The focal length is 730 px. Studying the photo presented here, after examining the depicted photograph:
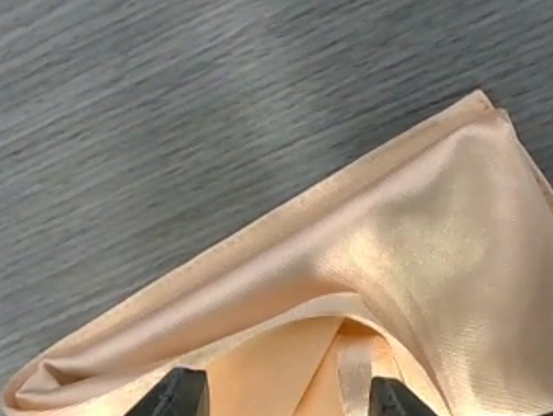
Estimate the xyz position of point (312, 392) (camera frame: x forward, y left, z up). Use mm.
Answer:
(177, -9, -46)

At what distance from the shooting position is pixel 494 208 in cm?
16.9

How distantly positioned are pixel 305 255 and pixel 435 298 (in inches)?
1.30

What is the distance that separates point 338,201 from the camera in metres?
0.176

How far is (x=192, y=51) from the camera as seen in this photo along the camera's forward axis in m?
0.178

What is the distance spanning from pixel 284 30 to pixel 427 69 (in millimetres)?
34

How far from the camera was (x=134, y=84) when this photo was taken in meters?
0.181

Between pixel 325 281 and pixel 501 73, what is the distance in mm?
63

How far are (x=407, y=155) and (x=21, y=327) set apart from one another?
0.110 meters

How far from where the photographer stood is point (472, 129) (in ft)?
0.549

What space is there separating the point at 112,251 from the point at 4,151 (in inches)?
1.43

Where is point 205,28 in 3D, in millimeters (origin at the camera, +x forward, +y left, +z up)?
(177, 16, 41)

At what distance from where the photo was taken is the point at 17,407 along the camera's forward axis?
0.191 m

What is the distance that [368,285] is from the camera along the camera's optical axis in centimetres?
17.5

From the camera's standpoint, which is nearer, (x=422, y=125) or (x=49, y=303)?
(x=422, y=125)

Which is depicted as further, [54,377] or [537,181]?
[54,377]

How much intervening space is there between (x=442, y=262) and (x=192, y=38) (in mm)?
79

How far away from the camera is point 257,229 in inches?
7.11

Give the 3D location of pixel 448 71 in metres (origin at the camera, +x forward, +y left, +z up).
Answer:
(0.171, -0.040, 0.031)

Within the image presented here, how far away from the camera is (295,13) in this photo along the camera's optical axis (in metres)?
0.174
